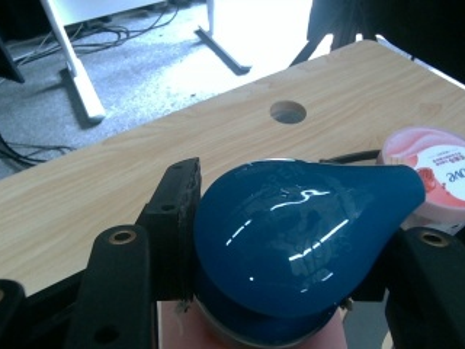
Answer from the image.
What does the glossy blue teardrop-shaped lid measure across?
4.7cm
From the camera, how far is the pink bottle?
26.7cm
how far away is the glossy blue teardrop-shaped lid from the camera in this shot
7.4cm
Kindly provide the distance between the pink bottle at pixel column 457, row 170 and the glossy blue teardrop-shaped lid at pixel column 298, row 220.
26.3cm
